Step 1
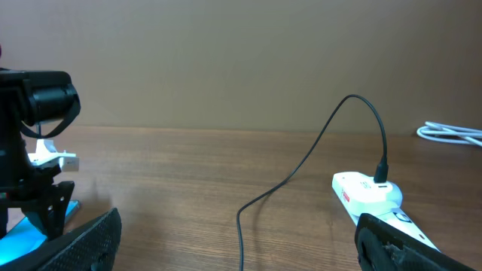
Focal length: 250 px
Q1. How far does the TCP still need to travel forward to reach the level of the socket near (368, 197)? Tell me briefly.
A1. Something like 6.8in.

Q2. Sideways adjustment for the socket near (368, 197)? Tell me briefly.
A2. Close to 6.4in right.

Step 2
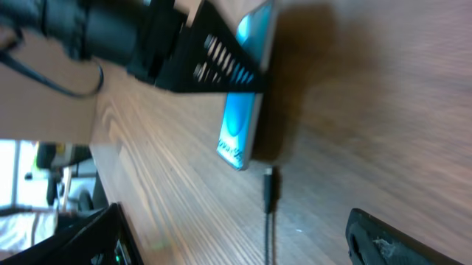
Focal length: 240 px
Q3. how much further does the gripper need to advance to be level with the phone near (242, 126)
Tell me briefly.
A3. About 4.6in along the axis.

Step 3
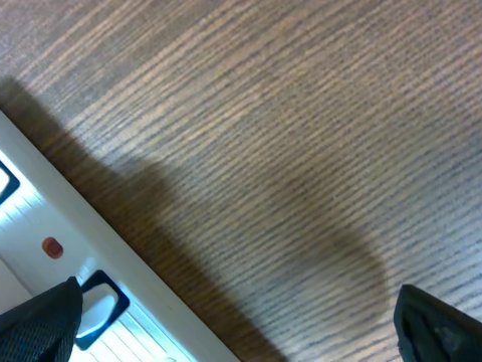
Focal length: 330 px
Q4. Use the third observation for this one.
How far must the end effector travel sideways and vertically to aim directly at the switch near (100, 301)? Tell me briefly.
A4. Go 1.7in left and 0.3in down.

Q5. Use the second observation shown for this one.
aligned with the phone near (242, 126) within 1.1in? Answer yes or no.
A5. Yes

